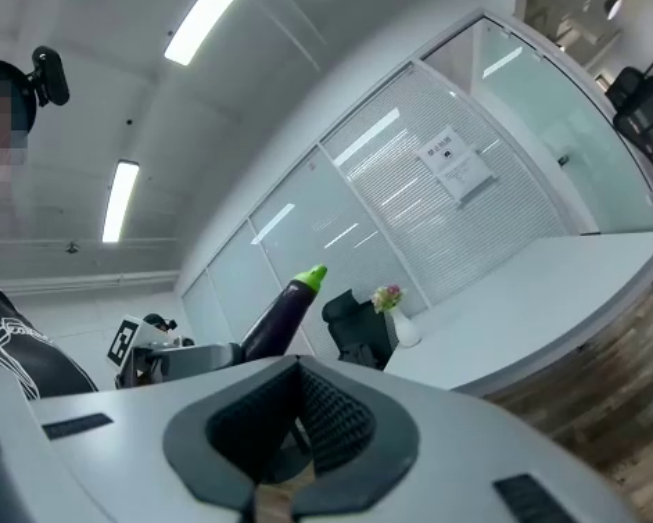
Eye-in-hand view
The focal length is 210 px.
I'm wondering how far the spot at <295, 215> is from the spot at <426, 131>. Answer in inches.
51.1 inches

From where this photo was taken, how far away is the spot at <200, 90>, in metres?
1.693 metres

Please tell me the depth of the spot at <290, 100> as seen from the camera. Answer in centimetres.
188.3 centimetres

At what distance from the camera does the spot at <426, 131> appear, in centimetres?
133.5 centimetres

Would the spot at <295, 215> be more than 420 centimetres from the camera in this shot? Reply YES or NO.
NO

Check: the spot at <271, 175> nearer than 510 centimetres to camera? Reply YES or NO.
YES

